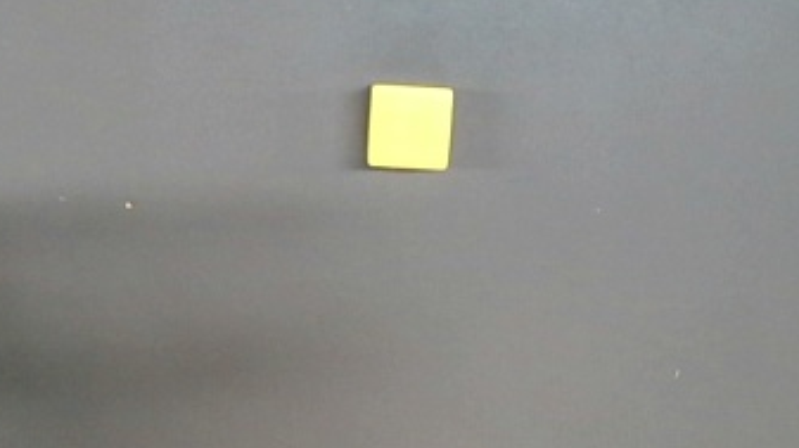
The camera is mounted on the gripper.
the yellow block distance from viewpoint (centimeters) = 56
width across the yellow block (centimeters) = 5
